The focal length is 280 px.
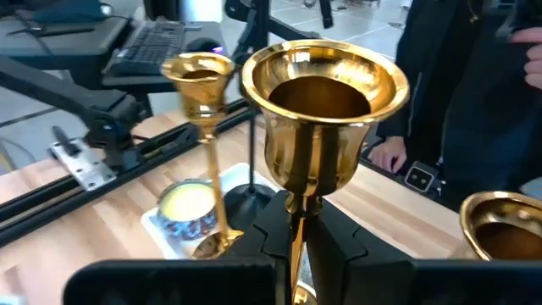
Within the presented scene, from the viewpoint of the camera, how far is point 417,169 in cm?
55.2

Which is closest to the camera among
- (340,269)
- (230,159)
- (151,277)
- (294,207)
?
(151,277)

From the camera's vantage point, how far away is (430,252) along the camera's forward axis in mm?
460

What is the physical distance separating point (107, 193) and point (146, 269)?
586 mm

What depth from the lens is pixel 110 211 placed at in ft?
1.633

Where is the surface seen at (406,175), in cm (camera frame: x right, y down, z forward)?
(28.2, 4.3, 58.0)

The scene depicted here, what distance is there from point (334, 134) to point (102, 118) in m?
0.480

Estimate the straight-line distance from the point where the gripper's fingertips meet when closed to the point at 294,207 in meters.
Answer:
0.021

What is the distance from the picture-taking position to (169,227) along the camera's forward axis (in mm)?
277

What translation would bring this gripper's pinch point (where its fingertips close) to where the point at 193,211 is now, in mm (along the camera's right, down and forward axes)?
(-93, 39, 175)

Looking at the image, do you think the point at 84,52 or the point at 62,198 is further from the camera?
the point at 84,52

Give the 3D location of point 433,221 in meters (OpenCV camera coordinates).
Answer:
(0.300, 0.124, 0.511)

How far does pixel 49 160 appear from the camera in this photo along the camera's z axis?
0.592m

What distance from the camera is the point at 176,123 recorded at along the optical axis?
2.287ft

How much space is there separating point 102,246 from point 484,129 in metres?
0.801

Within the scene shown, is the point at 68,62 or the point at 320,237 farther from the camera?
the point at 68,62

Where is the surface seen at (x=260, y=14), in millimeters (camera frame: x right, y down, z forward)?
(-27, -293, 570)

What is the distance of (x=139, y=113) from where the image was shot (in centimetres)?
49.0

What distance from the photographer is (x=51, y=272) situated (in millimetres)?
414

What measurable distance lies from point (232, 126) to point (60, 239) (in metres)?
0.420

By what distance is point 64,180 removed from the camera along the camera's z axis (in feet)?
1.710

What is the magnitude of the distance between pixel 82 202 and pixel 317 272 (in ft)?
1.855

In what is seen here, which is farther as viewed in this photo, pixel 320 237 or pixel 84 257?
pixel 84 257

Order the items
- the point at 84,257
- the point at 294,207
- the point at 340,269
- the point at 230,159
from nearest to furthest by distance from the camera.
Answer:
the point at 340,269 → the point at 294,207 → the point at 84,257 → the point at 230,159

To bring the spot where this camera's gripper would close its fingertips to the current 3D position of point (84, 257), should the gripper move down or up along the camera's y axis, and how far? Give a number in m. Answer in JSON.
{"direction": "down", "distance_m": 0.142}

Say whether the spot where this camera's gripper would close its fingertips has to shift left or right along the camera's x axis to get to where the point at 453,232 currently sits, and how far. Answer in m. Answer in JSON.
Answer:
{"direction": "right", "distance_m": 0.313}

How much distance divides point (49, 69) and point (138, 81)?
0.663 ft
